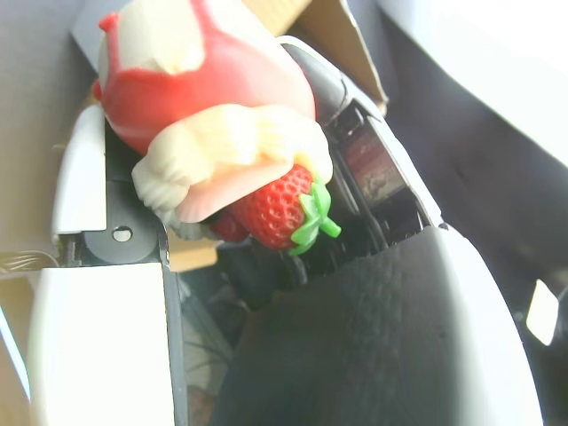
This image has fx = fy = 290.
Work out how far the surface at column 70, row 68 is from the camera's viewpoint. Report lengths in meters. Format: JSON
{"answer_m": 0.244}
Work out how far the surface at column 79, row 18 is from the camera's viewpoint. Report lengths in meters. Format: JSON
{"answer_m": 0.216}
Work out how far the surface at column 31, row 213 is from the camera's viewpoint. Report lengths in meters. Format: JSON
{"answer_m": 0.329}
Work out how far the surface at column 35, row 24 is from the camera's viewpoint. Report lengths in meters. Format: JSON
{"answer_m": 0.206}
